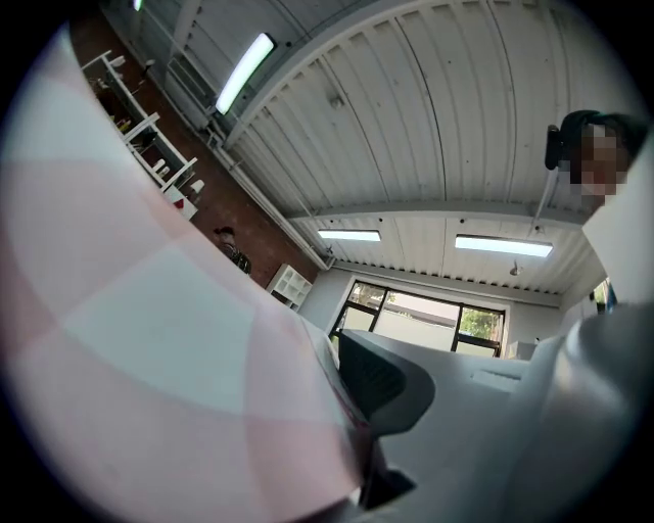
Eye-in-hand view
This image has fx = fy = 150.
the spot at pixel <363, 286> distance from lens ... 12.9 ft
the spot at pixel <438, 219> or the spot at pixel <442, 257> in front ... the spot at pixel <438, 219>
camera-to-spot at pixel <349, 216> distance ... 7.5 ft
